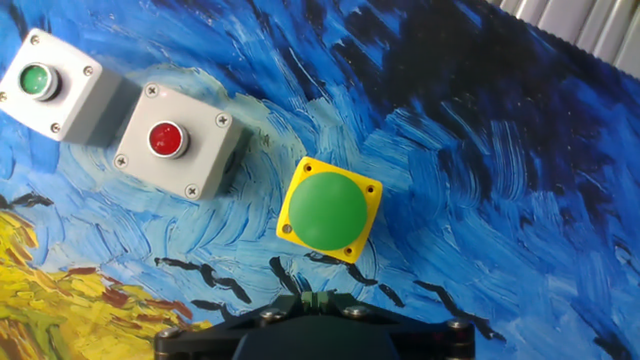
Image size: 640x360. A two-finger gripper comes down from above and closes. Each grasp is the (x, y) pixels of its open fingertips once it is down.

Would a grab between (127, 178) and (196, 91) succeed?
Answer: Yes

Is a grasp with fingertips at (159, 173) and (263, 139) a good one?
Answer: No

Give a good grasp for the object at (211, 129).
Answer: [[151, 189], [212, 97]]

